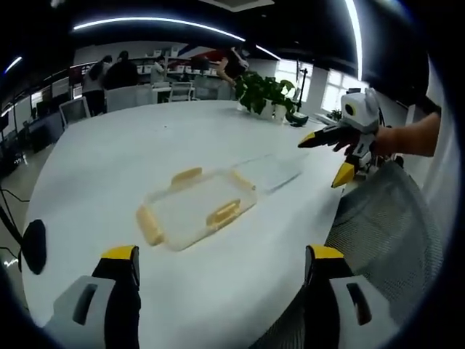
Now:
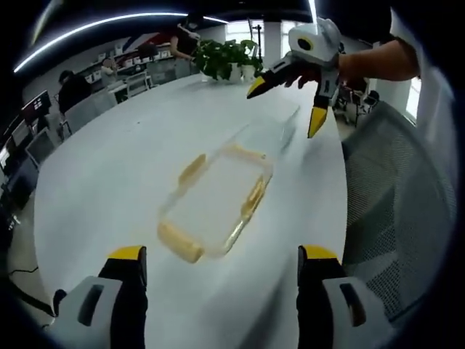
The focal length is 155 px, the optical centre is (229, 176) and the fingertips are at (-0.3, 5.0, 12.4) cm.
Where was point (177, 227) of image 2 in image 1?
[152, 214]
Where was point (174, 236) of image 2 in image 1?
[147, 219]
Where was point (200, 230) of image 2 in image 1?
[170, 224]
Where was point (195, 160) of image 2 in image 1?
[191, 170]
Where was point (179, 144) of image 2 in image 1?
[190, 155]
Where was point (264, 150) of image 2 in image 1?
[255, 182]
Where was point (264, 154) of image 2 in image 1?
[254, 185]
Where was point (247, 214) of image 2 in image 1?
[212, 225]
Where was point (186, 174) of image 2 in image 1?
[180, 177]
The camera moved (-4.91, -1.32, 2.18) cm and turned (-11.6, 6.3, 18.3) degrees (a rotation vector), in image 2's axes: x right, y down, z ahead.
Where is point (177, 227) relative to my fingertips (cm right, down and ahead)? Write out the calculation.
In image 1: (152, 214)
Lens distortion: too large to triangulate
Depth by eye: about 18.0 cm
Right of the camera: about -6.6 cm
Down from the camera: about 6.5 cm
From the fingertips = (right, down, depth) - fingertips = (-6.6, 6.5, 18.0) - (-0.3, 5.0, 12.4) = (-6.3, 1.5, 5.6) cm
Is that point where the fingertips would close? no
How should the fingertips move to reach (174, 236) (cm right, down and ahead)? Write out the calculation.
In image 1: (147, 219)
Lens distortion: too large to triangulate
Depth by eye: about 17.1 cm
Right of the camera: about -6.8 cm
Down from the camera: about 7.4 cm
From the fingertips = (right, down, depth) - fingertips = (-6.8, 7.4, 17.1) - (-0.3, 5.0, 12.4) = (-6.5, 2.4, 4.7) cm
Is that point where the fingertips would close? no
